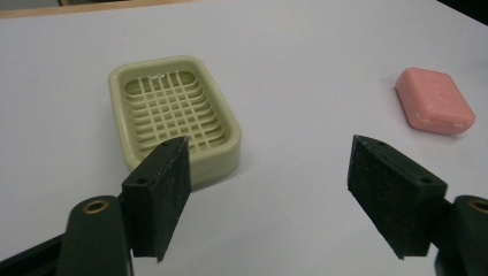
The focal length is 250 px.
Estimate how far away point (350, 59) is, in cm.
32.8
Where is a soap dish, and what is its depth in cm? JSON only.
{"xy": [173, 115], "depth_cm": 21.2}
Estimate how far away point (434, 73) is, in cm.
27.8
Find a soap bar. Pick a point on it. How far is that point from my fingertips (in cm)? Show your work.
Where the fingertips would meet: pixel (265, 154), depth: about 11.4 cm
Soap bar: pixel (434, 100), depth: about 24.7 cm
Ahead = object depth - fingertip depth = 24.7 - 11.4 = 13.3 cm
Right of the fingertips: about 18.0 cm
Down from the fingertips: about -4.5 cm
Straight-line distance = sqrt(ahead^2 + right^2 + down^2) = sqrt(13.3^2 + 18.0^2 + (-4.5)^2) = 22.8 cm
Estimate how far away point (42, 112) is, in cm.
22.2
